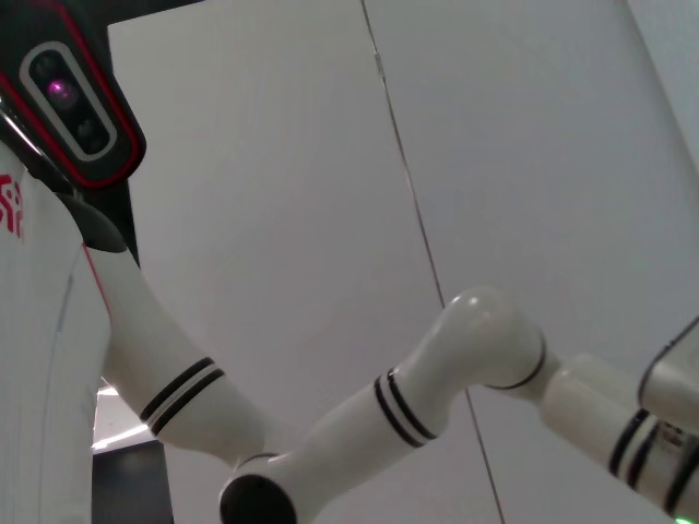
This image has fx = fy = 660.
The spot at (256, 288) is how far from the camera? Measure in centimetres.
91.0

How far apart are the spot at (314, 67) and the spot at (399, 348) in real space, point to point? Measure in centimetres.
44.8

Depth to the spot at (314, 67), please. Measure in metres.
1.006

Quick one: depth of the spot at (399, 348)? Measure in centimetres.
87.6

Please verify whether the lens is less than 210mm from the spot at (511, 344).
No.

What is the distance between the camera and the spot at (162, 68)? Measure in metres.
1.035

